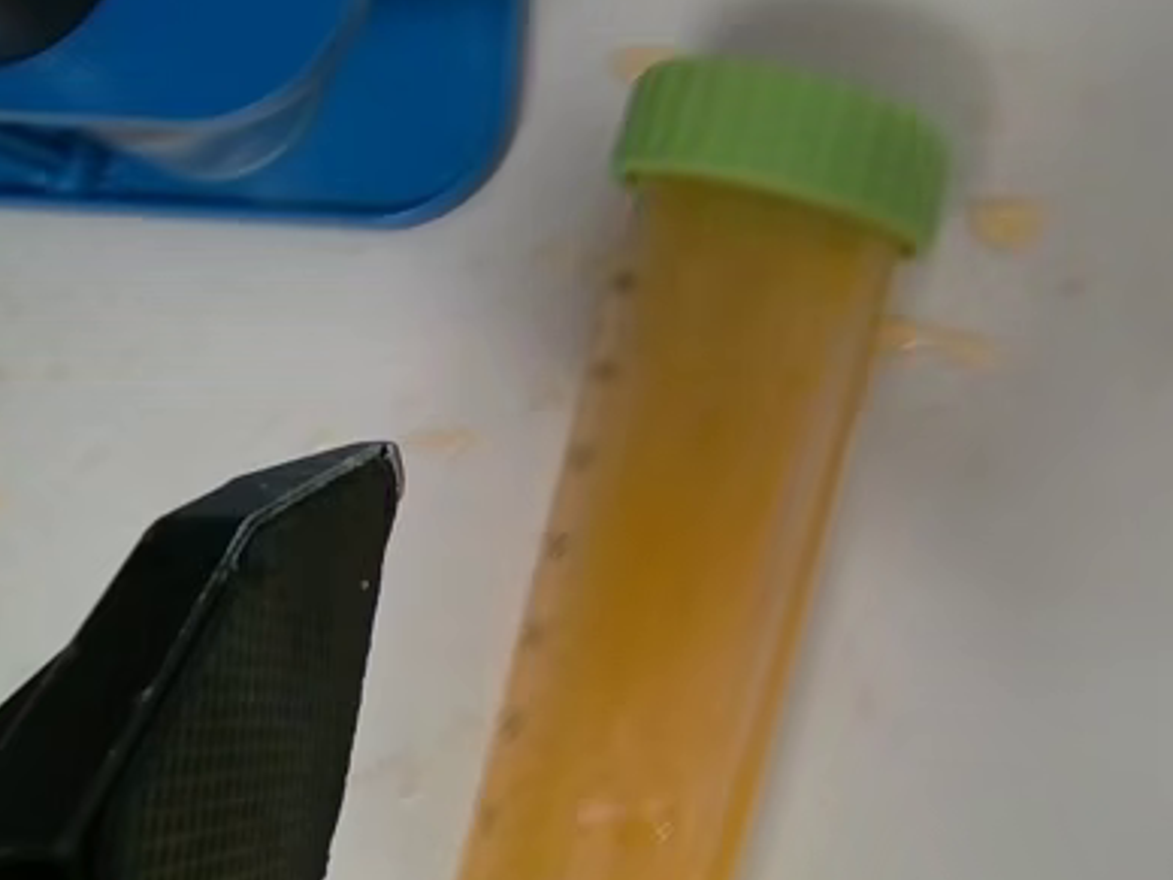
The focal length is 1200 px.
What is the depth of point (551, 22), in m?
0.154
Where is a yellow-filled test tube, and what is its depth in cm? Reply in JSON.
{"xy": [663, 606], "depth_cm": 13.1}
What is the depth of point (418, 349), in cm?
15.2
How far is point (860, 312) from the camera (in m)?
0.130
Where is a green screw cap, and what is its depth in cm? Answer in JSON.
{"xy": [781, 152], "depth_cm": 12.4}
